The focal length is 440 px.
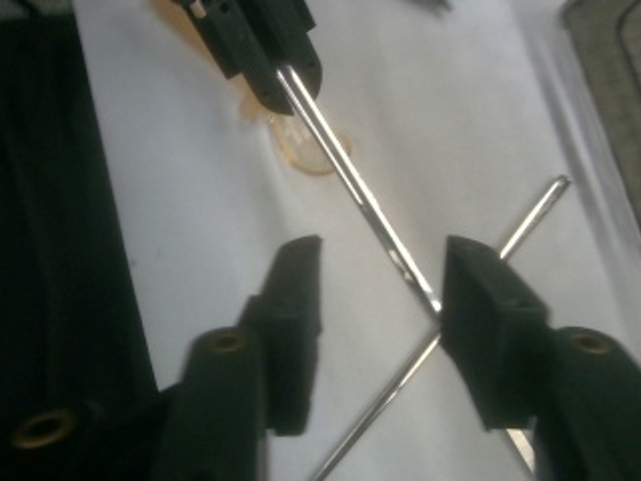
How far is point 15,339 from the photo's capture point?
0.221 metres

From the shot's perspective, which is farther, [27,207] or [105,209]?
[27,207]

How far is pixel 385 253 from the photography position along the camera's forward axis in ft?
0.678

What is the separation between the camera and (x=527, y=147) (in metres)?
0.217

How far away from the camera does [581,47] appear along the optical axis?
21.8 cm

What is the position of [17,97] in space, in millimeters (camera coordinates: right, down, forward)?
(-187, -89, 278)

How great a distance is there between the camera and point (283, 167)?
212mm

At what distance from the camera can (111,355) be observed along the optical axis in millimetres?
208

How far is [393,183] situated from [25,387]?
0.204m

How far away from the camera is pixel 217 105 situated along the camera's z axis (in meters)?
0.216

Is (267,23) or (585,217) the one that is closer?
(267,23)

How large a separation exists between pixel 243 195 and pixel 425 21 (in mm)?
133

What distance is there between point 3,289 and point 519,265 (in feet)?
0.848

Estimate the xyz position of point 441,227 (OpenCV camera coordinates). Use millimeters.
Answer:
(59, -6, 209)

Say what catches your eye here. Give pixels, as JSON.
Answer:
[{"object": "held rod", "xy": [341, 167]}]

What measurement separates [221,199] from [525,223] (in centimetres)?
14.9

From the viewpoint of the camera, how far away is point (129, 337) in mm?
201

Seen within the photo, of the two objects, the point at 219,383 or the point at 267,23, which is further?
the point at 267,23
